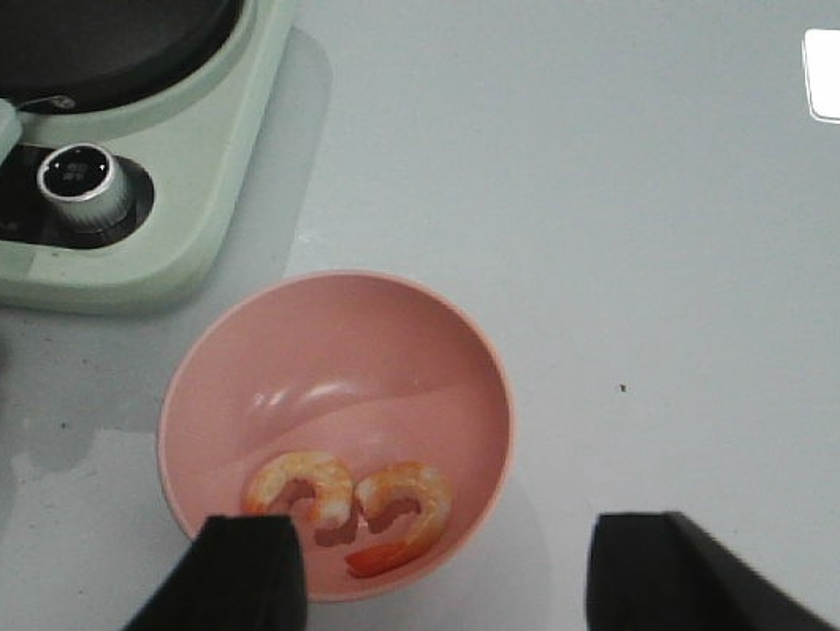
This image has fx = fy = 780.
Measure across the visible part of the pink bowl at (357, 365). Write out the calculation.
Real size: about 13.2 cm
Edge pixels: (190, 350), (490, 506)
Apparent size = sqrt((490 - 190)^2 + (506 - 350)^2) = 338 px
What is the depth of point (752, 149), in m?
0.435
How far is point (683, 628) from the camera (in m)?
0.088
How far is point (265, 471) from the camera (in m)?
0.333
